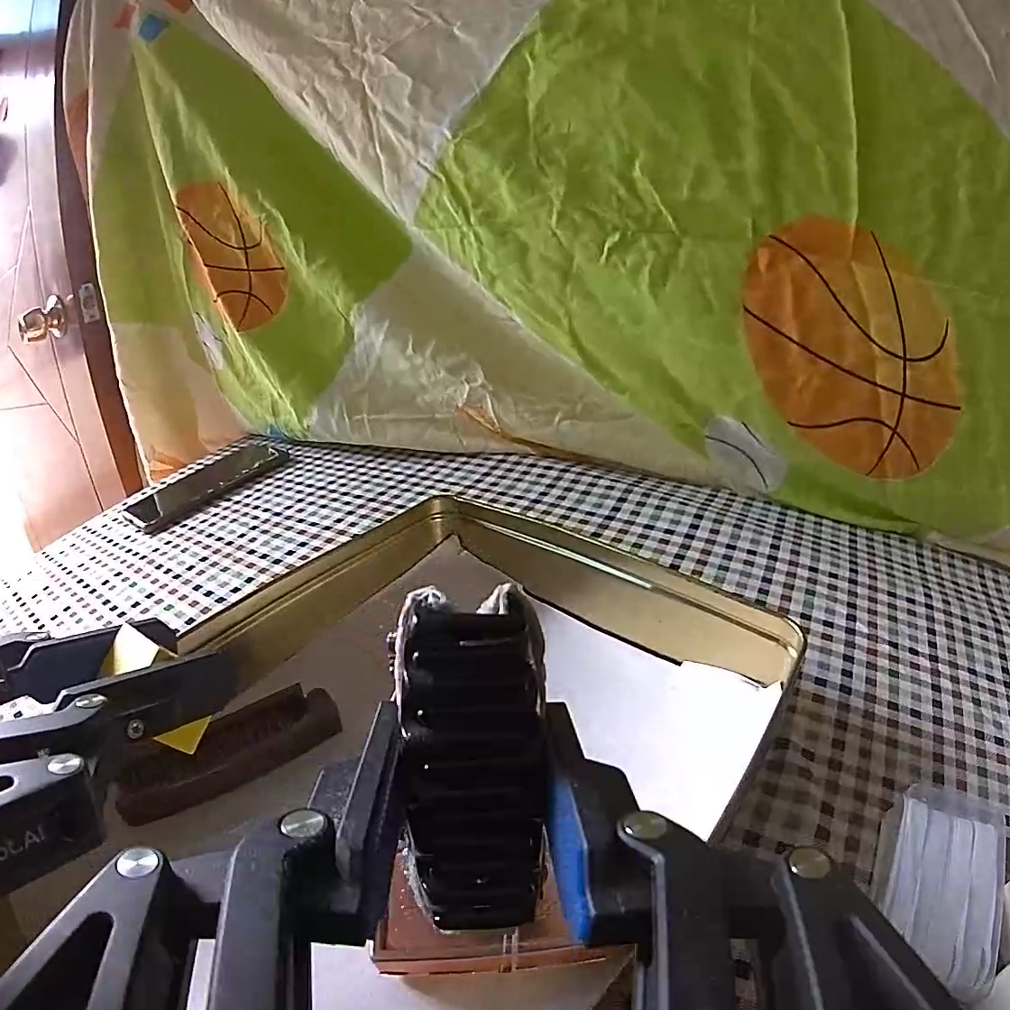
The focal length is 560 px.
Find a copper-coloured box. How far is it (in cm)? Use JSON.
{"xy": [463, 942], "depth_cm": 12.8}
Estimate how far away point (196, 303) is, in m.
0.48
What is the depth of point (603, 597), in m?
0.26
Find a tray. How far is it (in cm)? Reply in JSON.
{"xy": [643, 586], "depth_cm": 23.5}
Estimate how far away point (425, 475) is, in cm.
44.6
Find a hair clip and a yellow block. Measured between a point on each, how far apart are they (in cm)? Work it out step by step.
Hair clip: at (472, 766), depth ≈ 9.8 cm
Yellow block: at (138, 649), depth ≈ 14.0 cm
Gap in the image plane ≈ 9.7 cm
Depth gap = 14.0 - 9.8 = 4.2 cm
Straight-line distance = √(gap in the image plane² + depth gap²) = √(9.7² + 4.2²) = 10.6 cm
